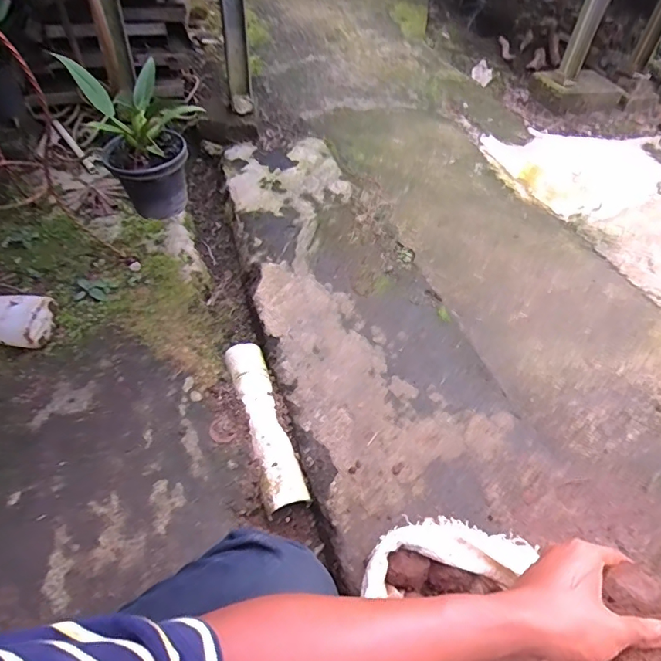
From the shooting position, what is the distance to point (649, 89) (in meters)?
2.042

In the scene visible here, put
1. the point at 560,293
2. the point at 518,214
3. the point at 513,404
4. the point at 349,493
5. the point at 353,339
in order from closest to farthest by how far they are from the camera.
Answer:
1. the point at 349,493
2. the point at 513,404
3. the point at 353,339
4. the point at 560,293
5. the point at 518,214

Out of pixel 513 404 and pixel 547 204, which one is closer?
pixel 513 404

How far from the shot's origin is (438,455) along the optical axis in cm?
90.2

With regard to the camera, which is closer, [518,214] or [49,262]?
[49,262]

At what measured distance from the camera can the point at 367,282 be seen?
3.986 ft

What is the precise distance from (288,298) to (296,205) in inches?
15.26

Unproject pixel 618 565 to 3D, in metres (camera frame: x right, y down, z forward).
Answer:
(0.242, 0.198, 0.391)

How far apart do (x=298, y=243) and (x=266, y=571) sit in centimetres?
102.2

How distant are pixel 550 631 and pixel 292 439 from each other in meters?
0.667

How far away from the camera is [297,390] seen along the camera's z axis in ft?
3.298

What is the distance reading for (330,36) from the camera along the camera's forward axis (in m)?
2.357

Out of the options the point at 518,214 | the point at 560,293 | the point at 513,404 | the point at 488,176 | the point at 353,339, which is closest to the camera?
the point at 513,404

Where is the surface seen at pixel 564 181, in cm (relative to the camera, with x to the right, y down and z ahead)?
(79.0, -50.1, 156.4)

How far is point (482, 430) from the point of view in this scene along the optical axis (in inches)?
36.89

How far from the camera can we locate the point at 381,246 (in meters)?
1.308

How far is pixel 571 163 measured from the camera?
1.648 meters

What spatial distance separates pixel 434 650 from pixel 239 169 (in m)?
1.490

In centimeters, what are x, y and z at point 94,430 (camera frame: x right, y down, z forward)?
(-46.2, 19.6, 90.9)

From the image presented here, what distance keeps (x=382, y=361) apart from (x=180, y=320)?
49.6 centimetres

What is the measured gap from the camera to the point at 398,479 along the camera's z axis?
87.4 centimetres

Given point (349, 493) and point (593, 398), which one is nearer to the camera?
point (349, 493)

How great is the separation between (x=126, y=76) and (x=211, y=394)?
1.067 m
